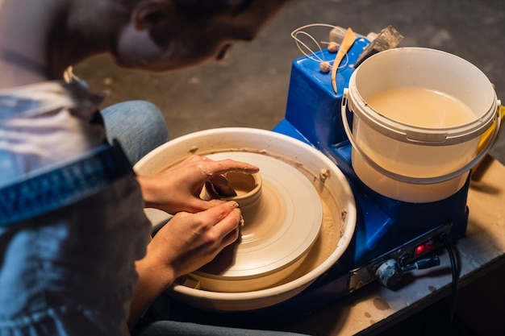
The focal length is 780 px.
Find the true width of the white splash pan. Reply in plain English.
Looks like 0.34 meters.
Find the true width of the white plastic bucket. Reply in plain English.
Looks like 0.23 meters.
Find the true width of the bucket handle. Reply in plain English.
Looks like 0.20 meters.
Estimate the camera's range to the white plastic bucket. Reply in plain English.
The white plastic bucket sits about 1.12 meters away.
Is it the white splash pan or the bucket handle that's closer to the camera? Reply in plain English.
Should be the bucket handle.
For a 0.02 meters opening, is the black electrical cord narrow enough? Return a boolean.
true
